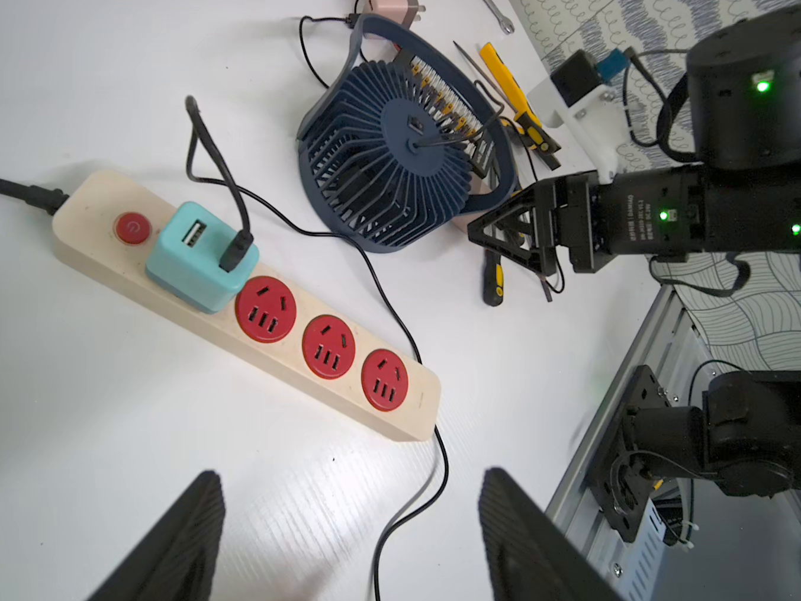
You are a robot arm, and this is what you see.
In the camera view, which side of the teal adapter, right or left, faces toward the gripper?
right
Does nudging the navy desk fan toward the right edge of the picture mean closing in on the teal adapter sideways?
no
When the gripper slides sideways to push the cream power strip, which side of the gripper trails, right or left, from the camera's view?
left
